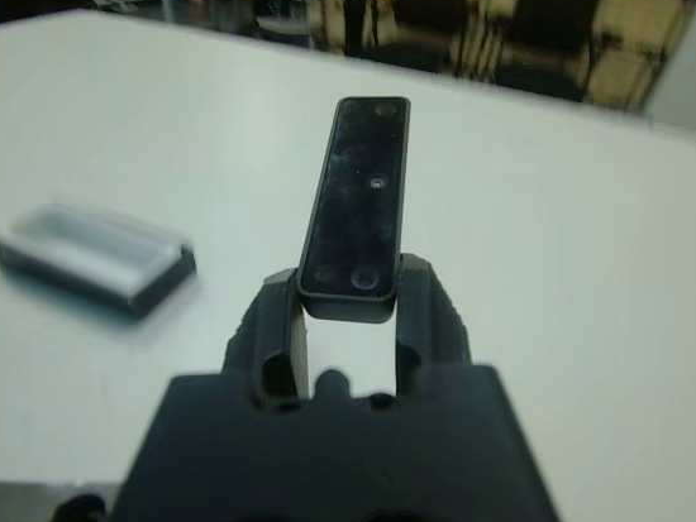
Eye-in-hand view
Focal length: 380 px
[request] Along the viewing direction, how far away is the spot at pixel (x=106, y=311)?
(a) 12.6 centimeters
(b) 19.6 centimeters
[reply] (b) 19.6 centimeters
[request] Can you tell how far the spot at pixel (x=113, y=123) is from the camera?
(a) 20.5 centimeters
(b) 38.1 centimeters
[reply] (b) 38.1 centimeters
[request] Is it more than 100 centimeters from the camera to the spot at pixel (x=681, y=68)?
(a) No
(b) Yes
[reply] (b) Yes
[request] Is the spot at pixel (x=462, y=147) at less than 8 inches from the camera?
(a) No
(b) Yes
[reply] (a) No
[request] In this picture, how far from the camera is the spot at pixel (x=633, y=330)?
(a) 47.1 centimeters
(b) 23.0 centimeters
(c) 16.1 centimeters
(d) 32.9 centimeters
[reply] (b) 23.0 centimeters
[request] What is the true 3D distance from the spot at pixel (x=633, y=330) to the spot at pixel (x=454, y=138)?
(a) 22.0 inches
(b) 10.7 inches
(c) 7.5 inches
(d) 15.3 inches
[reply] (b) 10.7 inches
